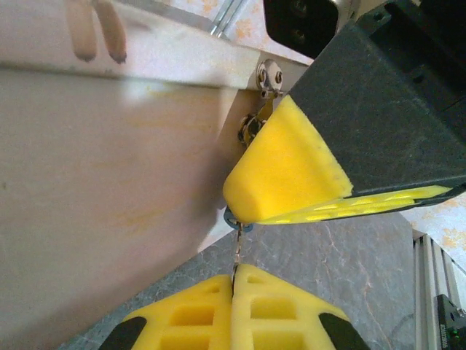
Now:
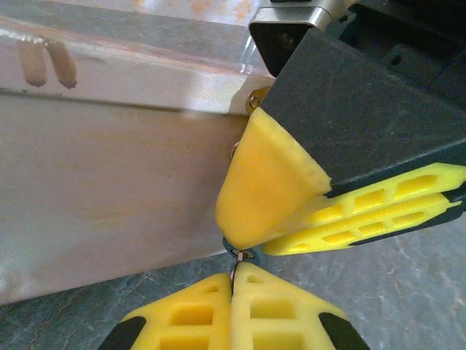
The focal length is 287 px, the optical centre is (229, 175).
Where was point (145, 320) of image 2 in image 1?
on the gripper
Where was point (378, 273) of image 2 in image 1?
[316, 262]
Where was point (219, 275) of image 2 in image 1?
on the gripper
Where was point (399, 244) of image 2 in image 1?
[331, 239]
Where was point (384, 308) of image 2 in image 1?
[319, 289]
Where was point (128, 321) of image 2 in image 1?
on the gripper
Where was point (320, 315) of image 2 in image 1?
on the gripper
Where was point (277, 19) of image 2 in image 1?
[282, 54]
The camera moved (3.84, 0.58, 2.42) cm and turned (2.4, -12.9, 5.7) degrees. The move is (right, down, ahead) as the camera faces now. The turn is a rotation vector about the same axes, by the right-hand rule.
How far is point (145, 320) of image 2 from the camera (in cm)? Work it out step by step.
In image 1: it moves with the camera, so can't triangulate
Depth ≈ 6.3 cm
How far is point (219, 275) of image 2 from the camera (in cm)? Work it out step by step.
In image 1: it moves with the camera, so can't triangulate
Depth ≈ 8.7 cm
